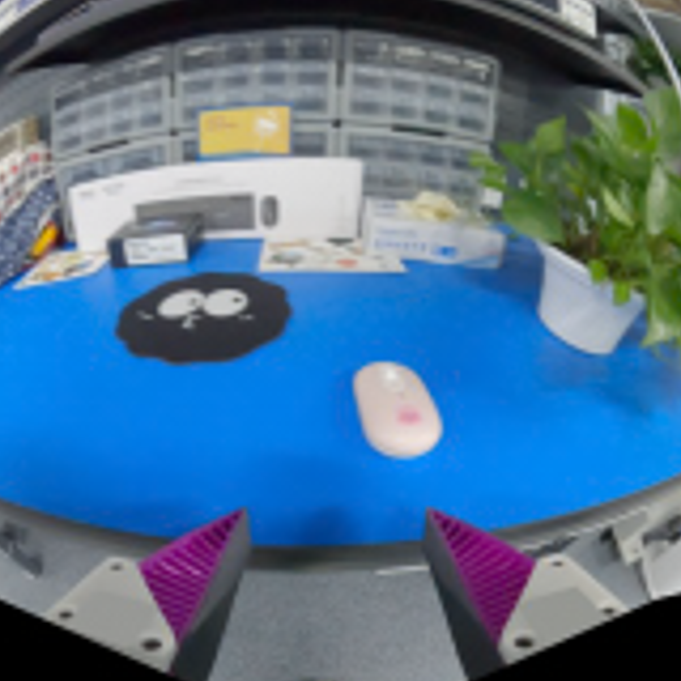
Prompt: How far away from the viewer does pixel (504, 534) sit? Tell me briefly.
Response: The camera is 21.6 cm from pixel (504, 534).

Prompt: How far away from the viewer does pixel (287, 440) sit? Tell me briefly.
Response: The camera is 27.3 cm from pixel (287, 440).

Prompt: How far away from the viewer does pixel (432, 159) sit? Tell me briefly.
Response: The camera is 61.4 cm from pixel (432, 159).

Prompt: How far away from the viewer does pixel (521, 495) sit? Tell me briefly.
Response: The camera is 23.8 cm from pixel (521, 495).

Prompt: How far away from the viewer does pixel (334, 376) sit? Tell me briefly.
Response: The camera is 33.8 cm from pixel (334, 376).

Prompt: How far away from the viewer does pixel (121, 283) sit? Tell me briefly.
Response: The camera is 48.1 cm from pixel (121, 283).

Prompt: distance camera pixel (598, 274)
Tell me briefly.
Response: Roughly 30.8 cm.

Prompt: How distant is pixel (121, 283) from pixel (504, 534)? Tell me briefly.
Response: Approximately 56.0 cm.

